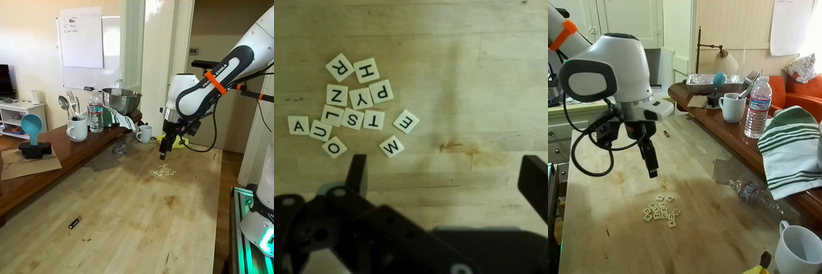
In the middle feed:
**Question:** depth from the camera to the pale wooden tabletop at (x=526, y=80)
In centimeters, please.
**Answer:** Around 25.5 centimeters.

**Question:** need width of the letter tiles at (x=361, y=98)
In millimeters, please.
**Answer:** Around 18 millimeters.

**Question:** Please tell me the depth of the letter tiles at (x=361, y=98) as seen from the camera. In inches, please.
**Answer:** Around 10.2 inches.

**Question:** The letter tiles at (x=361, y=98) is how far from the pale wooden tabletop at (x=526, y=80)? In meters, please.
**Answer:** Around 0.149 meters.

